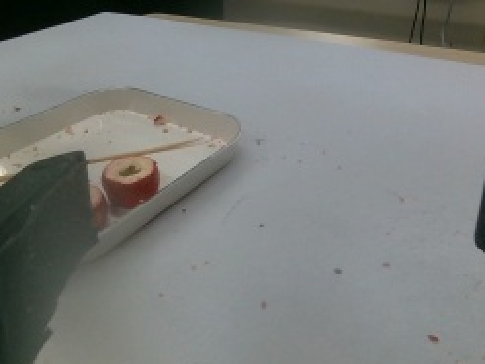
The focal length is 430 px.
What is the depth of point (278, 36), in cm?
50.8
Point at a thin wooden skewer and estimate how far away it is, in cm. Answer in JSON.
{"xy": [194, 141], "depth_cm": 29.0}
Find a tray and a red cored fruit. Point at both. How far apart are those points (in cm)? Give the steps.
Tray: at (116, 120), depth ≈ 32.8 cm
Red cored fruit: at (130, 177), depth ≈ 22.1 cm
Difference across the image ≈ 5.2 cm
Depth difference = 32.8 - 22.1 = 10.7 cm
Distance = √(difference across the image² + depth difference²) = √(5.2² + 10.7²) = 11.9 cm
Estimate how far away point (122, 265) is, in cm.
19.7
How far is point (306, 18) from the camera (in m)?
1.627
